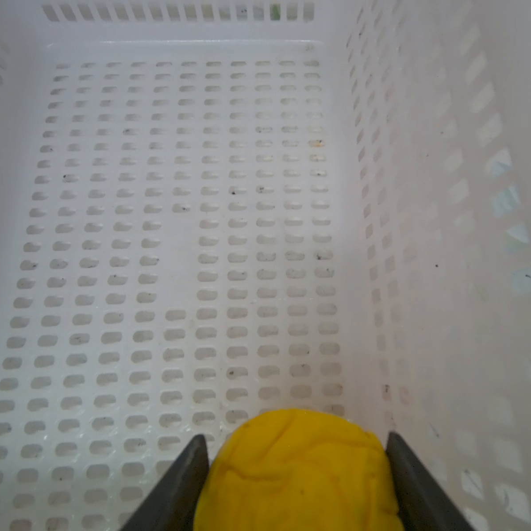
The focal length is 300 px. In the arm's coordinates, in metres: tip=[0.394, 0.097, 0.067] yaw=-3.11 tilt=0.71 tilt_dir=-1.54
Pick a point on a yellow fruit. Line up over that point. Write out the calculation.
Yellow fruit: pixel (299, 473)
Spot straight below the gripper: (293, 452)
Offset right in the image ≈ 0.002 m
Offset up in the image ≈ 0.001 m
Image right, in the arm's axes = (cos(yaw), sin(yaw)) = (cos(-3.11), sin(-3.11)) = (-1.000, -0.032)
Image up, in the arm's axes = (-sin(yaw), cos(yaw)) = (0.032, -1.000)
Move = offset right · image right + offset up · image up = 0.002 · (-1.000, -0.032) + 0.001 · (0.032, -1.000) = (-0.002, -0.001) m
New position = tip + move = (0.394, 0.097) + (-0.002, -0.001) = (0.392, 0.096) m
Length of the move = √((-0.002)² + (-0.001)²) = 0.002 m
Lined up before moving (within 0.02 m)? 0.002 < 0.02, so yes
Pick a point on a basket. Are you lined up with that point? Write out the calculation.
Basket: pixel (179, 207)
Spot straight below the gripper: (293, 452)
Offset right in the image ≈ -0.064 m
Offset up in the image ≈ 0.104 m
Image right, in the arm's axes = (cos(yaw), sin(yaw)) = (cos(-3.11), sin(-3.11)) = (-1.000, -0.032)
Image up, in the arm's axes = (-sin(yaw), cos(yaw)) = (0.032, -1.000)
Move = offset right · image right + offset up · image up = -0.064 · (-1.000, -0.032) + 0.104 · (0.032, -1.000) = (0.067, -0.102) m
New position = tip + move = (0.394, 0.097) + (0.067, -0.102) = (0.461, -0.005) m
Length of the move = √(0.067² + (-0.102)²) = 0.122 m
Lined up (within 0.02 m)? 0.122 ≥ 0.02, so no
